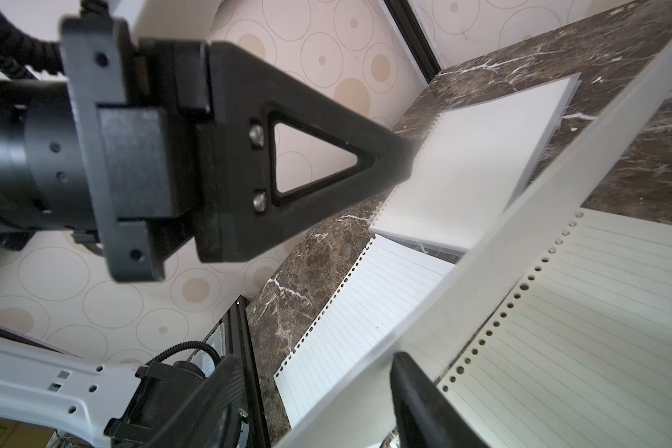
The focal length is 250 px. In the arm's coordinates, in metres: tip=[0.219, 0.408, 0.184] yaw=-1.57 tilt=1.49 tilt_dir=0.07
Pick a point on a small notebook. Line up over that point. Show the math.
Small notebook: pixel (393, 274)
Going straight down, the gripper lands at: (317, 365)
Gap right in the image ≈ -0.016 m (as if seen from straight overhead; perspective puts the point's pixel right of the landing spot)
Gap up in the image ≈ 0.188 m
Image right, in the arm's axes = (cos(yaw), sin(yaw)) = (cos(-1.57), sin(-1.57)) = (0.001, -1.000)
Image up, in the arm's axes = (-sin(yaw), cos(yaw)) = (1.000, 0.001)
Move = gap right · image right + gap up · image up = -0.016 · (0.001, -1.000) + 0.188 · (1.000, 0.001) = (0.188, 0.016) m
Goal = tip + move = (0.219, 0.408) + (0.188, 0.016) = (0.407, 0.424) m
Length of the move = √(0.188² + 0.016²) = 0.189 m
Already lined up (within 0.02 m)? 0.189 ≥ 0.02, so no
